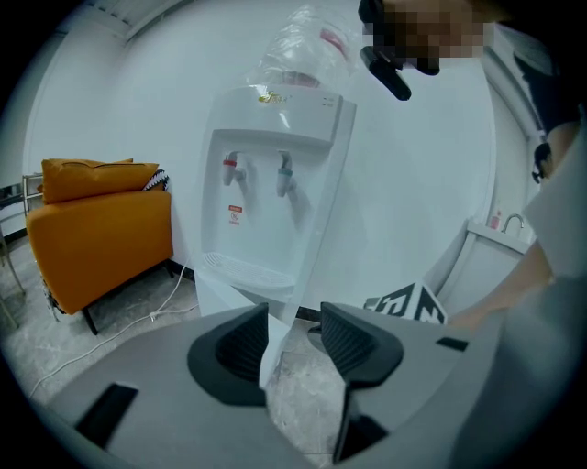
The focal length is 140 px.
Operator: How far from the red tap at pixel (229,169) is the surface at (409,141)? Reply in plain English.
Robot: About 670 mm.
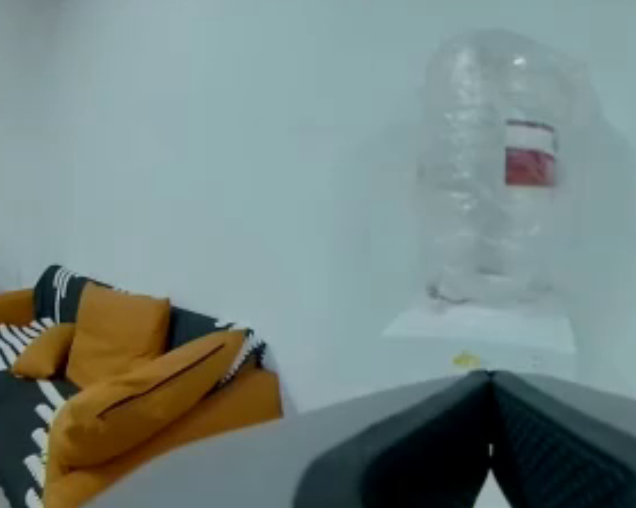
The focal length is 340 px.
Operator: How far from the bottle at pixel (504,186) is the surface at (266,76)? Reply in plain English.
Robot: About 792 mm.
